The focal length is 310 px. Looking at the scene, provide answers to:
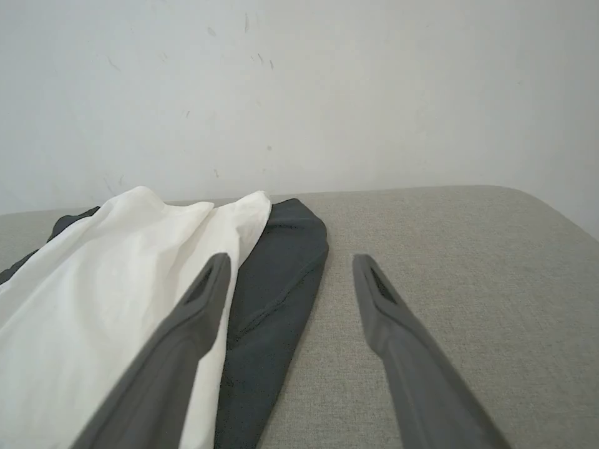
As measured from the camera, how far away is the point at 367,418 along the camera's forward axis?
0.21m

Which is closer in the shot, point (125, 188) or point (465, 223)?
point (465, 223)

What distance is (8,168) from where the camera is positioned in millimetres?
690

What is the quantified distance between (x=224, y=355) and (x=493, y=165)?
0.64 meters

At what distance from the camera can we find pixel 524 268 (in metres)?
0.31

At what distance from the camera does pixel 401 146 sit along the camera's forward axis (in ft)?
2.02

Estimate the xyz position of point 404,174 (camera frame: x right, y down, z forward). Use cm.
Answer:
(21.8, -10.5, 64.8)

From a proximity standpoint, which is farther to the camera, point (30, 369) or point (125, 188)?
point (125, 188)

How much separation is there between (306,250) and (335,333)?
10.8 cm

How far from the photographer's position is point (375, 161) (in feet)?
2.09

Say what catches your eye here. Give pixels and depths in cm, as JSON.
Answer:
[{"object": "garment", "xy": [82, 318], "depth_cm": 28.7}]

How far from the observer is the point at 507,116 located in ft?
1.88

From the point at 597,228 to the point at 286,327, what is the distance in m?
0.82

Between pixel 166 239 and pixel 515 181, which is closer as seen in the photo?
pixel 166 239

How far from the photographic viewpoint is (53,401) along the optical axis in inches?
8.93

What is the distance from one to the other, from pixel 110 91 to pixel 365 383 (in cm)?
66.8

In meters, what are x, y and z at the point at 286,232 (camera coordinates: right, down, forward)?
(-0.016, 0.010, 0.378)

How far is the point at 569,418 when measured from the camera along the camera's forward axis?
196 mm
